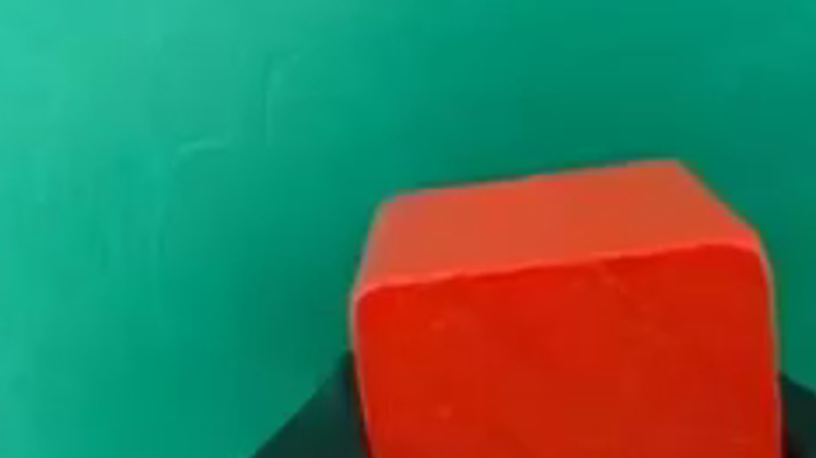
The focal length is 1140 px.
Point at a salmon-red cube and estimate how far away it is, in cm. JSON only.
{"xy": [565, 375], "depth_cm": 8.0}
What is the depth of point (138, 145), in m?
0.123
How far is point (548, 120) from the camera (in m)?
0.119
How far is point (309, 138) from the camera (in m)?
0.121
